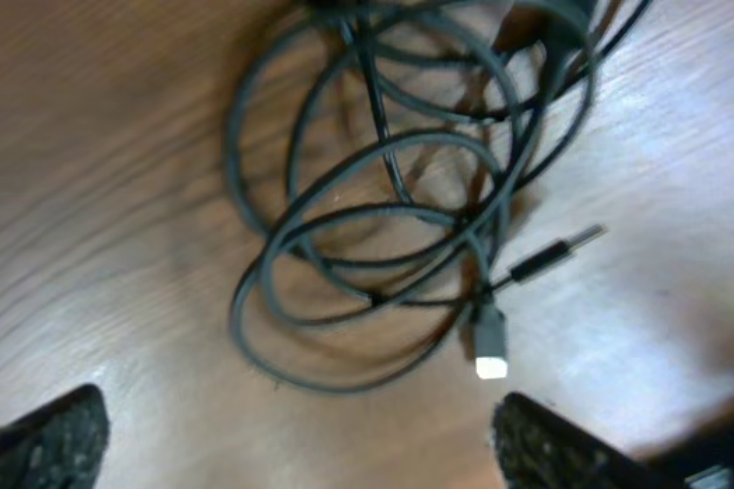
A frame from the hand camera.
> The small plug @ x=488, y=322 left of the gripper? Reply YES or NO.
NO.
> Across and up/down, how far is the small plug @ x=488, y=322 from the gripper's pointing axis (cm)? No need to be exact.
right by 8, down by 5
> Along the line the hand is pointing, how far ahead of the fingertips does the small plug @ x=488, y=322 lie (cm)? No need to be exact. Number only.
10
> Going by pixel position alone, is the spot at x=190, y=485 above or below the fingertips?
Below.
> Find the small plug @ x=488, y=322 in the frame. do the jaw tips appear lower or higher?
Lower.
